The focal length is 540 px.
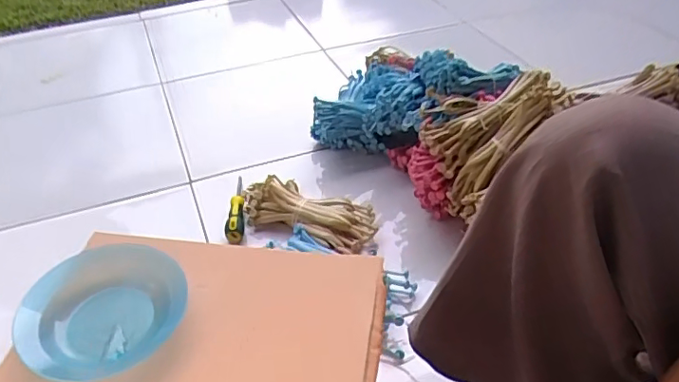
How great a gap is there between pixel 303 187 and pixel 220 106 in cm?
41.5

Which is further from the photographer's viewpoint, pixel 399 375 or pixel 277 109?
pixel 277 109

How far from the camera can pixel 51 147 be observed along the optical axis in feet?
4.37

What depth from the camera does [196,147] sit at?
143.4 cm

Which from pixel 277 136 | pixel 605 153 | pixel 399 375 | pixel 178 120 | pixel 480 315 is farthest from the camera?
pixel 277 136

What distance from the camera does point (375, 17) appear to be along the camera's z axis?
1.51m

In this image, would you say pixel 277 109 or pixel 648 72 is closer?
pixel 648 72

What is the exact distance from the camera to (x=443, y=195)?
2.564 feet

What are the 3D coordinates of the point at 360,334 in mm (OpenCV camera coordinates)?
(16, 111, 415)

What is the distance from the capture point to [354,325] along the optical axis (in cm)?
42.2

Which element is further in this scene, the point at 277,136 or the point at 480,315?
the point at 277,136

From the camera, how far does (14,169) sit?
136.2 centimetres

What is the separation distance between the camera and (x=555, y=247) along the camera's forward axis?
36.5 cm

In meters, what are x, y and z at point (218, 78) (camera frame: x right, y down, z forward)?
(-0.273, -0.254, 1.225)

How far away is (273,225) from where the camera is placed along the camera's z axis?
82.5 centimetres

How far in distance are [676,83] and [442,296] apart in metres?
0.69

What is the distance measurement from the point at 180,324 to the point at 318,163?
61.7 centimetres

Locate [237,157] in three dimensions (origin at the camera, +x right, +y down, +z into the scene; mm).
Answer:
(-289, -96, 1535)

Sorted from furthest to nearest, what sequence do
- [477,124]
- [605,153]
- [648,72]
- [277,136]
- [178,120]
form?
[277,136], [178,120], [648,72], [477,124], [605,153]

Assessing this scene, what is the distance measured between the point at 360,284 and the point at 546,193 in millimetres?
162

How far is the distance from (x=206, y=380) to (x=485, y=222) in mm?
240

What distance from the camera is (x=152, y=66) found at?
61.43 inches

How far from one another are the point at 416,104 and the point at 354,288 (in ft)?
1.65
